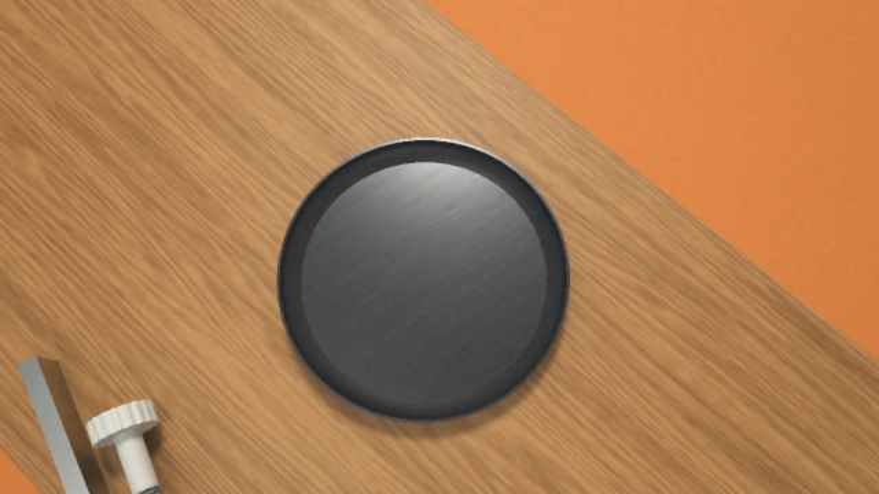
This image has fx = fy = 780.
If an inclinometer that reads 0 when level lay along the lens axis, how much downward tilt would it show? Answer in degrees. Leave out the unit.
75
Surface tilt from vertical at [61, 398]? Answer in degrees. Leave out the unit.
0
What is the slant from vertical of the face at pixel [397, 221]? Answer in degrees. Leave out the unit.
90
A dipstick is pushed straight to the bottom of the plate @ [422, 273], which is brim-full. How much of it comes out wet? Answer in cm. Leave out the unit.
0.8
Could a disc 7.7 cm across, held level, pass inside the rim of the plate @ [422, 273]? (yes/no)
Yes
